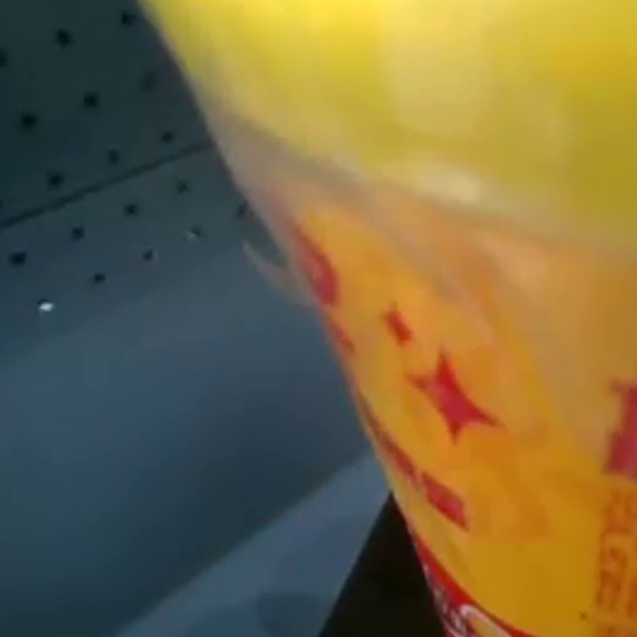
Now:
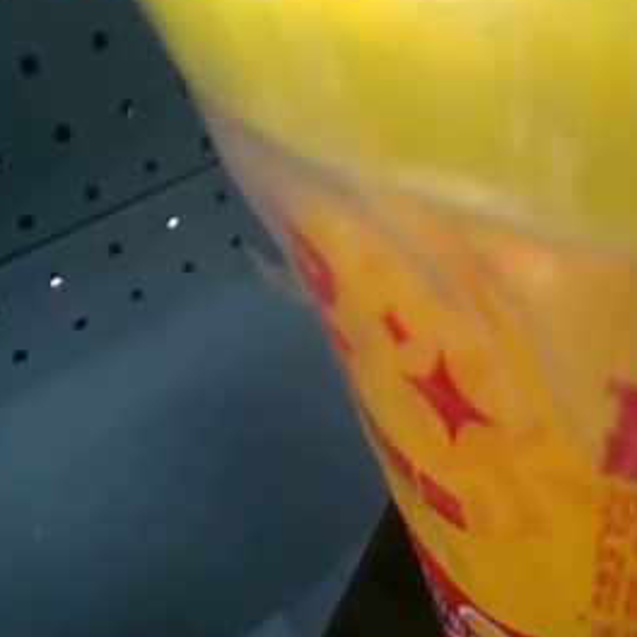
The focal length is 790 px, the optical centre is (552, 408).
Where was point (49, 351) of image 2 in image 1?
[13, 331]
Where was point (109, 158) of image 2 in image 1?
[73, 148]
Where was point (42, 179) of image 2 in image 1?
[8, 165]
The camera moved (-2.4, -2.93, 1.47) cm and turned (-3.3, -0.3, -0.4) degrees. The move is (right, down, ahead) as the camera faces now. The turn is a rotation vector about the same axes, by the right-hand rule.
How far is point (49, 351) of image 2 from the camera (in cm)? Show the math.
In image 1: (13, 331)
Lens distortion: too large to triangulate
Depth ≈ 30.6 cm
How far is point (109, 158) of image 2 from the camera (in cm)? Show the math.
In image 1: (73, 148)
Lens distortion: too large to triangulate
Depth ≈ 29.1 cm
